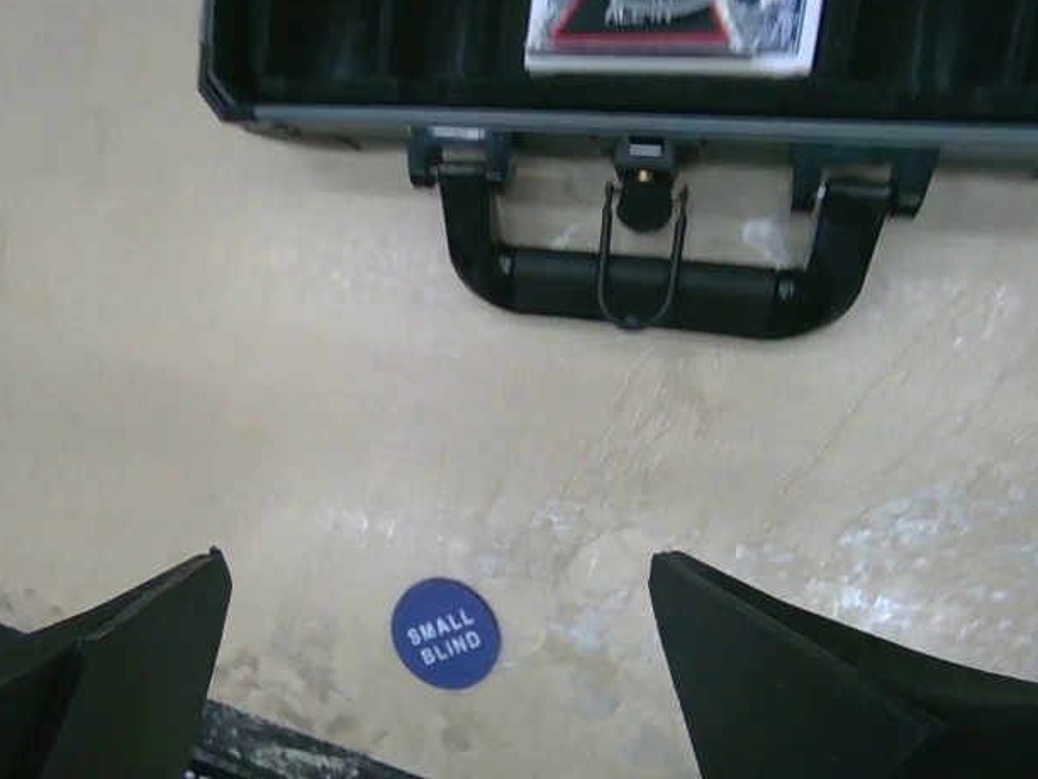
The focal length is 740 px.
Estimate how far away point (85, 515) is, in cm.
37.1
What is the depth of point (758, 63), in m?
0.224
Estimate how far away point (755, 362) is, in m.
0.262
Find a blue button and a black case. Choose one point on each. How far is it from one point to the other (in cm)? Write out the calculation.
Blue button: pixel (445, 625), depth ~ 30.9 cm
Black case: pixel (984, 58), depth ~ 21.2 cm
Difference across the image ~ 25.2 cm
Depth difference = 30.9 - 21.2 = 9.7 cm
Straight-line distance = sqrt(difference across the image**2 + depth difference**2) = sqrt(25.2**2 + 9.7**2) = 27.0 cm
